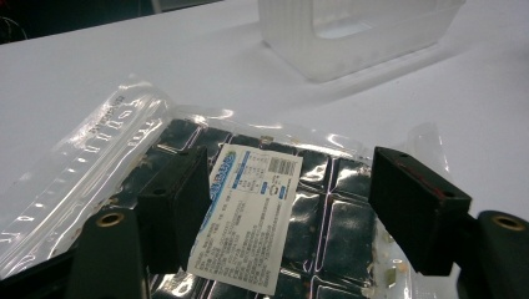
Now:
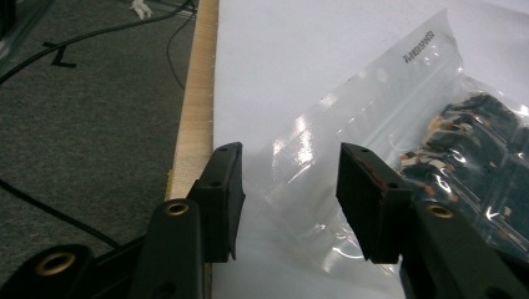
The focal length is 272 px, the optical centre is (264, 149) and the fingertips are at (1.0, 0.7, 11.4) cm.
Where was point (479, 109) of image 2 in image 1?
[167, 136]
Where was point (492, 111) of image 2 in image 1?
[174, 132]
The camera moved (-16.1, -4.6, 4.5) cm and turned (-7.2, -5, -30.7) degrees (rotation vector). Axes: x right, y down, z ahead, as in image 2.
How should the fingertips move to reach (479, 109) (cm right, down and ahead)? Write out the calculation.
In image 1: (167, 136)
Lens distortion: small
With the camera's turn undone = (167, 136) rotated by (7.2, 5, 30.7) degrees = (219, 62)
Disparity in x = 219 - 479 = -260 px
Pixels from centre = 219 - 264 = -45 px
Depth = (focal length × move right - pixels from centre × move ahead) / disparity = (272 × (-16.1) - (-45) × 4.5) / (-260) = (-4379.2 - (-202.5)) / (-260) = -4176.7 / (-260) = 16.1 cm
Right of the camera ≈ 12.9 cm
Down from the camera ≈ -2.5 cm
Offset = (right, down, depth) - fingertips = (12.9, -2.5, 16.1) - (1.0, 0.7, 11.4) = (11.9, -3.2, 4.7) cm
Between the fingers? no
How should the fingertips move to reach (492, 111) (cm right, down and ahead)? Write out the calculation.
In image 1: (174, 132)
Lens distortion: small
With the camera's turn undone = (174, 132) rotated by (7.2, 5, 30.7) degrees = (227, 62)
Disparity in x = 227 - 492 = -265 px
Pixels from centre = 227 - 264 = -37 px
Depth = (focal length × move right - pixels from centre × move ahead) / disparity = (272 × (-16.1) - (-37) × 4.5) / (-265) = (-4379.2 - (-166.5)) / (-265) = -4212.7 / (-265) = 15.9 cm
Right of the camera ≈ 13.5 cm
Down from the camera ≈ -2.3 cm
Offset = (right, down, depth) - fingertips = (13.5, -2.3, 15.9) - (1.0, 0.7, 11.4) = (12.5, -3.0, 4.5) cm
Between the fingers? no
